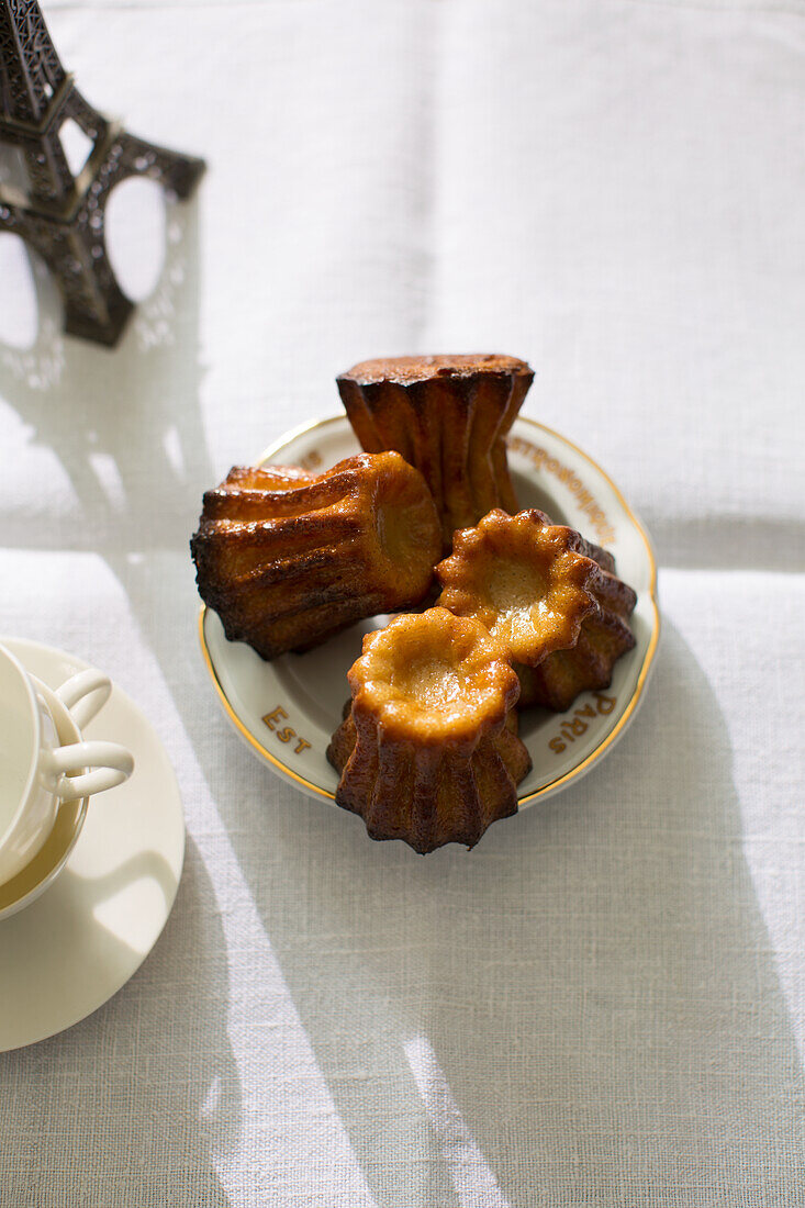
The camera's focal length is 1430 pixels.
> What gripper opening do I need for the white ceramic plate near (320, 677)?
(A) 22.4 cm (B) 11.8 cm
B
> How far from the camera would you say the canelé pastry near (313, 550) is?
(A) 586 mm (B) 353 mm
B
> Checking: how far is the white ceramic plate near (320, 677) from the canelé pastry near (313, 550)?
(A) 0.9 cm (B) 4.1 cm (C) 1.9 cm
B
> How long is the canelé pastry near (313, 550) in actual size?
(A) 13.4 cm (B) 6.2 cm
B
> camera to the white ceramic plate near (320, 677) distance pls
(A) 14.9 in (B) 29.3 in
A
